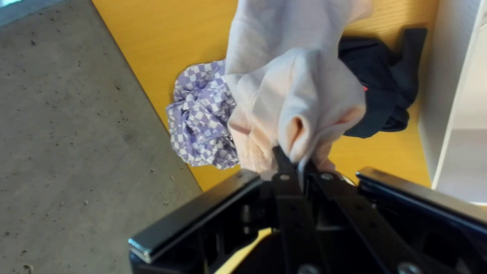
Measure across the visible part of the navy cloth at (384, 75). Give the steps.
Actual size: about 14.6 cm
Edge pixels: (382, 42), (389, 131)
Apparent size = sqrt((389 - 382)^2 + (131 - 42)^2) = 89 px
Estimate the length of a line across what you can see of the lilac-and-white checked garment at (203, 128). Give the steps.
Actual size: about 20.6 cm
Edge pixels: (194, 65), (209, 164)
Apparent size = sqrt((209 - 194)^2 + (164 - 65)^2) = 100 px
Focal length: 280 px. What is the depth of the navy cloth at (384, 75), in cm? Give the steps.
Distance = focal length * actual size / apparent size = 280 * 14.6 / 89 = 45.9 cm
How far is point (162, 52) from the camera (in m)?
0.581
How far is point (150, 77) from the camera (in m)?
0.633
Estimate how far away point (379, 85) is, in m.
0.432
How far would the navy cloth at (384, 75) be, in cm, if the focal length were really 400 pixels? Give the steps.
Distance = focal length * actual size / apparent size = 400 * 14.6 / 89 = 65.6 cm
